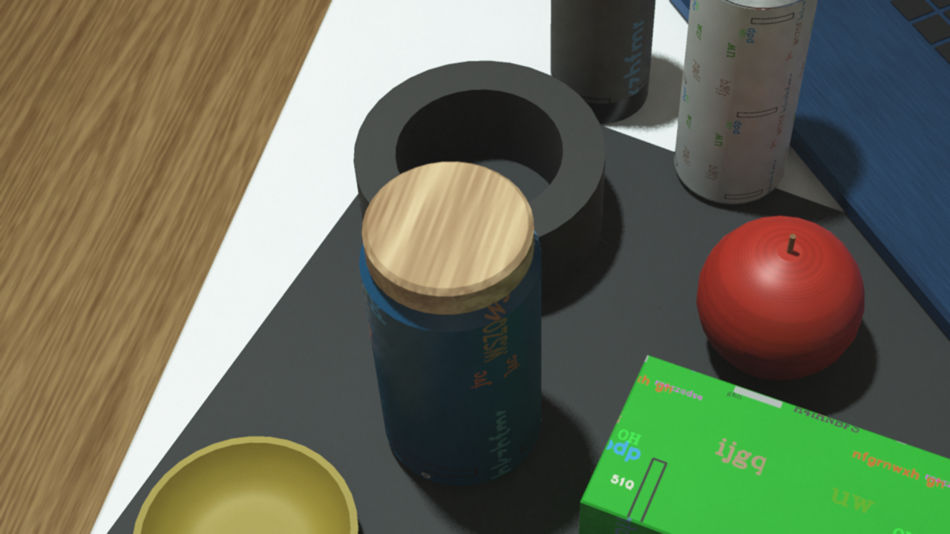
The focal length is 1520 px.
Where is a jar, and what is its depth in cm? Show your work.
Location: (455, 320)
Edge pixels: (369, 325), (541, 322)
Size in pixels = sqrt((541 - 369)**2 + (325 - 322)**2) = 172 px
True size ~ 6.5 cm
Distance = focal length * true size / size in pixels = 1520 * 6.5 / 172 = 57.4 cm
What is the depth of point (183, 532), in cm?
62.2
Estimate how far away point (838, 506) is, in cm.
53.4
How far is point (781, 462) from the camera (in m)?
0.545
